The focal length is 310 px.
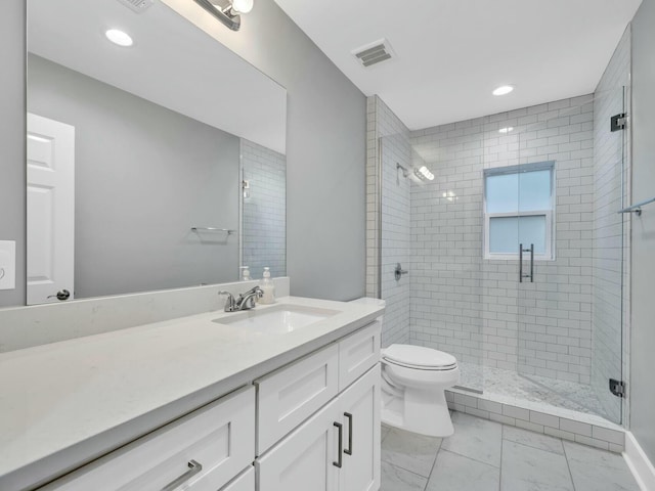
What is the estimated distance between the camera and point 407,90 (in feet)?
8.39

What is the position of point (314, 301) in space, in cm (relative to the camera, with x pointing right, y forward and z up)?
(-6, 152, -27)

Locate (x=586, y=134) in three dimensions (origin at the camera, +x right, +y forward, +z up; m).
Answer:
(2.09, 2.50, 0.89)

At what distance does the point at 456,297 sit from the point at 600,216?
1.29 meters

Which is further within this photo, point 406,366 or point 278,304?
point 406,366

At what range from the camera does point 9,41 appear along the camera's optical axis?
83cm

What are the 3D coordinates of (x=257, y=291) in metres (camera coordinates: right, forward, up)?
(-0.32, 1.41, -0.21)

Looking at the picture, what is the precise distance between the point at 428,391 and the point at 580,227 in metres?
1.76

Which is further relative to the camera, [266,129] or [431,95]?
[431,95]

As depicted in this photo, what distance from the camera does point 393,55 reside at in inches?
82.8

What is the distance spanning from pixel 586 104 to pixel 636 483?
2.51m

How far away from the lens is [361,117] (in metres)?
2.60

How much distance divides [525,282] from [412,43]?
81.4 inches

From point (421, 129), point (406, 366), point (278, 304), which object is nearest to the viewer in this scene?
point (278, 304)

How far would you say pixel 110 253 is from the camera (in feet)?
3.29

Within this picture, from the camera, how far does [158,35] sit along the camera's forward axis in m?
1.15

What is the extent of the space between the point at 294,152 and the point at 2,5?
1.20 metres

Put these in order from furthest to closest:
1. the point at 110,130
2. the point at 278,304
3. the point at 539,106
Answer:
the point at 539,106 > the point at 278,304 > the point at 110,130

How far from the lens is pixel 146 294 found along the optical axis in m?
1.08

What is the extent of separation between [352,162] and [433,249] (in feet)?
4.44

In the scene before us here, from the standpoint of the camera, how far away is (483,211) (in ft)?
9.87

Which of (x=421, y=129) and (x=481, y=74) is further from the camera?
(x=421, y=129)

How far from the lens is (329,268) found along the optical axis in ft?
6.93
